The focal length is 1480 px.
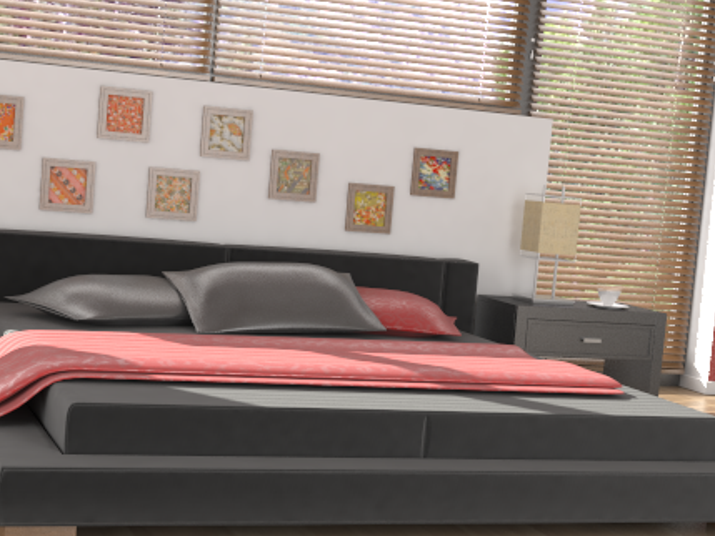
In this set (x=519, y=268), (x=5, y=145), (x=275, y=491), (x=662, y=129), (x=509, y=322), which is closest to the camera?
(x=275, y=491)

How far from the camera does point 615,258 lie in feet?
22.6

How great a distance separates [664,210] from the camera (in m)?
6.95

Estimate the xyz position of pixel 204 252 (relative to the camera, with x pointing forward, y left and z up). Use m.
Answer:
(5.75, 0.59, 0.06)

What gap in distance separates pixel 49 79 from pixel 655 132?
9.36 ft

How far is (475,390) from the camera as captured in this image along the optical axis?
427 cm

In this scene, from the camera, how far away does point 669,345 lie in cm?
702

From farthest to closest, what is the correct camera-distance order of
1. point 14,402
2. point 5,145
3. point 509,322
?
1. point 509,322
2. point 5,145
3. point 14,402

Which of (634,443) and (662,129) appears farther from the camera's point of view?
(662,129)

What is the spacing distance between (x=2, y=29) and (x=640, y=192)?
2968 millimetres

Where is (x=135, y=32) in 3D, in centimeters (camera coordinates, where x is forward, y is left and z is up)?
(611, 90, 96)

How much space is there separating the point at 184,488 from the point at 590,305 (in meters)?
3.14

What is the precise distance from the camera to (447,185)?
626cm

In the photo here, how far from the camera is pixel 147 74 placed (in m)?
6.06

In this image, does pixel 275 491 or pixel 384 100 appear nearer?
pixel 275 491

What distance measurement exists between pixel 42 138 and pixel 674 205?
9.80 ft

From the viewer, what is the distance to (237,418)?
365cm

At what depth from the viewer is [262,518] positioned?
11.6 feet

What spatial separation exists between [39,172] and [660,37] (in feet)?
9.67

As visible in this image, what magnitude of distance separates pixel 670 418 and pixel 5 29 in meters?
3.19

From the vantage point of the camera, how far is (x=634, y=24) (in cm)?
681

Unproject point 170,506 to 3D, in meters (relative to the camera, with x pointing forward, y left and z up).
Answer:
(3.45, 0.43, -0.56)

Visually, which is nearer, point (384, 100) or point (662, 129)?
point (384, 100)
